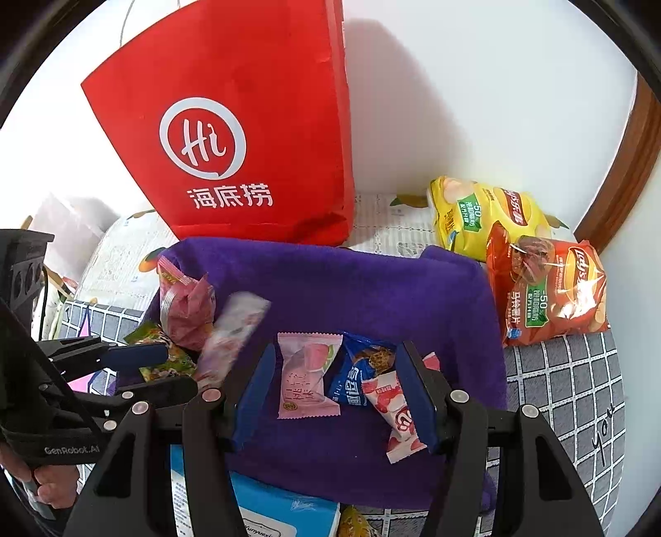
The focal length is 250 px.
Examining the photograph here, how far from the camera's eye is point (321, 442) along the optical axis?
0.176m

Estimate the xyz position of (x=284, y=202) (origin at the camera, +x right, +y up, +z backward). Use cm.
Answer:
(-4.6, 7.1, -21.8)

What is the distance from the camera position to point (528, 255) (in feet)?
0.607

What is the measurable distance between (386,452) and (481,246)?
0.215 m

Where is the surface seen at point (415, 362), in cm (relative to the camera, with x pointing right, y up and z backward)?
(3.1, -3.2, -9.2)

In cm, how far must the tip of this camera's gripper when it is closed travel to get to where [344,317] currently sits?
10.4

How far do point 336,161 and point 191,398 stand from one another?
7.76 inches

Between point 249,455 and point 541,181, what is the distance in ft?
1.668

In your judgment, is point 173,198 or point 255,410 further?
point 173,198

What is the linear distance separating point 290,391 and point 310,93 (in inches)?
8.60

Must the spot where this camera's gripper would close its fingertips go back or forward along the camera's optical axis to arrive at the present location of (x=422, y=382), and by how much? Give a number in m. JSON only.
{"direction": "back", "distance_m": 0.048}

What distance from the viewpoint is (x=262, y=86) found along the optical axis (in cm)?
12.6

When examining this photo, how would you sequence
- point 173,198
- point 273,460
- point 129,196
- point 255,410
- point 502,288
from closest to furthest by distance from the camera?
1. point 255,410
2. point 273,460
3. point 502,288
4. point 173,198
5. point 129,196

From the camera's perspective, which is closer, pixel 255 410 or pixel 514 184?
pixel 255 410

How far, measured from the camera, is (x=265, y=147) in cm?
16.9

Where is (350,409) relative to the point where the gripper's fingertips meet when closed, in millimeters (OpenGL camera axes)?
(11, -68, -59)

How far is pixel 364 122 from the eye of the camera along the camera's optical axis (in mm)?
259

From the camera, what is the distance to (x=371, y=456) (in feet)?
0.544

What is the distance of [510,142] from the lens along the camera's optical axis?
241 millimetres

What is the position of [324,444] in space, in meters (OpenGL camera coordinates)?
(-0.009, -0.132, -0.175)

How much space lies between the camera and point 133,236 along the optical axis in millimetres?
340

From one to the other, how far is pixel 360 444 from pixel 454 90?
368 mm

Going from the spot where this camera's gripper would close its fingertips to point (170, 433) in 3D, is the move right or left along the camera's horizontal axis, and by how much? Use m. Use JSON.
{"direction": "left", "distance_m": 0.051}

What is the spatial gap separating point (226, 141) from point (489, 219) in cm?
26.3

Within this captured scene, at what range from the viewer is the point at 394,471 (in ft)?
0.506

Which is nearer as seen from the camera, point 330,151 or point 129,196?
point 330,151

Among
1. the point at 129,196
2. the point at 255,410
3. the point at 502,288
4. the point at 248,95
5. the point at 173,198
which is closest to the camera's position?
the point at 255,410
